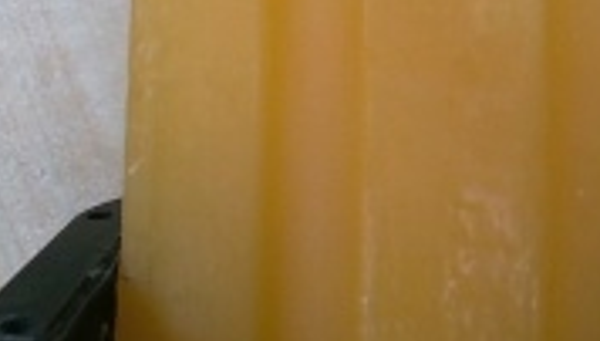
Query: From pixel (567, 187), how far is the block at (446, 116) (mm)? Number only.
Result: 15
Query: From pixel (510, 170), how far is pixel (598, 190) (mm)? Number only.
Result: 10
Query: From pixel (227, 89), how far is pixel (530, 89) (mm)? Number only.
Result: 32
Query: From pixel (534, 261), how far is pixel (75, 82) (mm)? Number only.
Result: 73
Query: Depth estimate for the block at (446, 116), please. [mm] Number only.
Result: 75
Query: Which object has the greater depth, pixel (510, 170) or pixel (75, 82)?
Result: pixel (75, 82)
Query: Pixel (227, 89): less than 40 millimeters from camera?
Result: No.
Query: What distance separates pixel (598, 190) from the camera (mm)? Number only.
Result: 74
